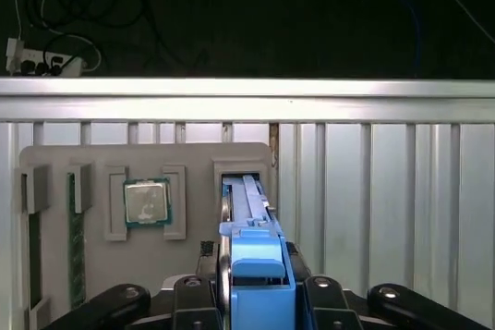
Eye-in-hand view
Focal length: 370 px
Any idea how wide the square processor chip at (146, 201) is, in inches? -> roughly 1.4 inches
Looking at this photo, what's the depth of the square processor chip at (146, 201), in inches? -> The camera is 11.4 inches from the square processor chip at (146, 201).
